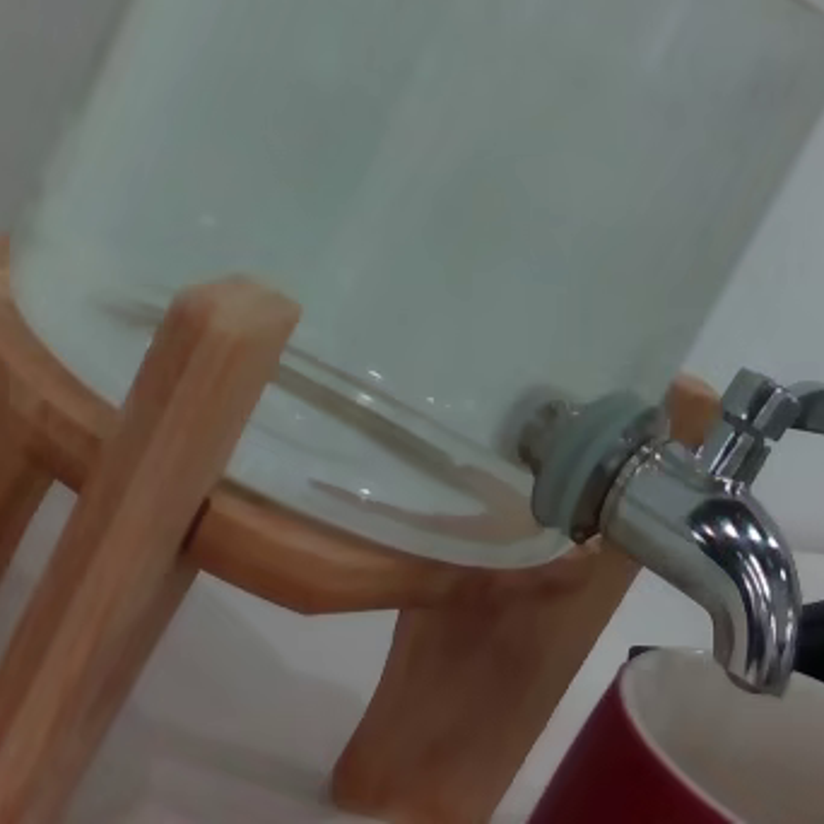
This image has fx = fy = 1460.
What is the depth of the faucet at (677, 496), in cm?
26.6
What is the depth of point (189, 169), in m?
0.289
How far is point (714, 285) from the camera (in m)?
0.296
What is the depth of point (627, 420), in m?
0.285
